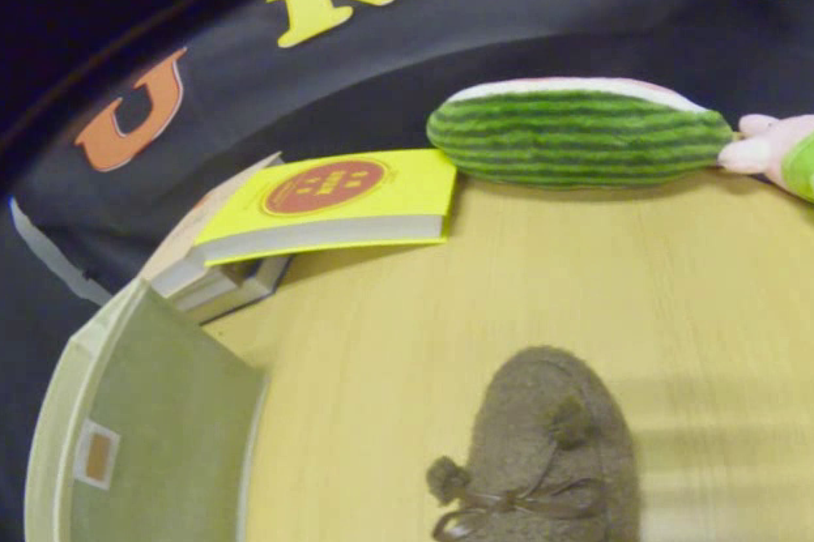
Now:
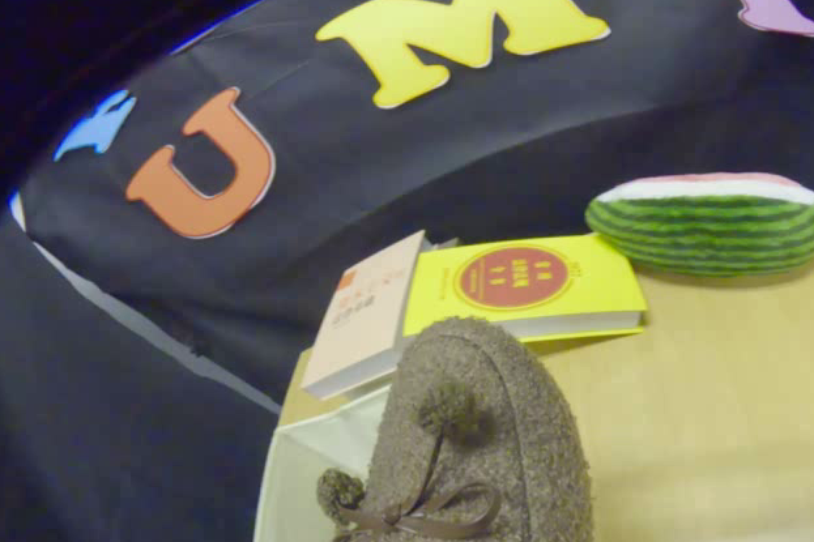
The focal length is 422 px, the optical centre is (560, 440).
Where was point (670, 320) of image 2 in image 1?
[485, 233]
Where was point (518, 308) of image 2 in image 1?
[304, 214]
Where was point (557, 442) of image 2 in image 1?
moved
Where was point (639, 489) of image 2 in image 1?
[356, 423]
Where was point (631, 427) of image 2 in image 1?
[378, 349]
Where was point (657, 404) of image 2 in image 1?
[417, 322]
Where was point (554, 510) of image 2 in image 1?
moved
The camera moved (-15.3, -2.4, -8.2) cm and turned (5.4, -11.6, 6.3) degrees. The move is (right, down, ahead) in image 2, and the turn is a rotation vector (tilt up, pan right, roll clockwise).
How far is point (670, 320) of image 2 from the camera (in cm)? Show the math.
Match in image 1: (485, 233)
Lens distortion: too large to triangulate
Estimated depth ≈ 46.1 cm
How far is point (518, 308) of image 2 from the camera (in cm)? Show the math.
Match in image 1: (304, 214)
Lens distortion: too large to triangulate
Estimated depth ≈ 42.4 cm
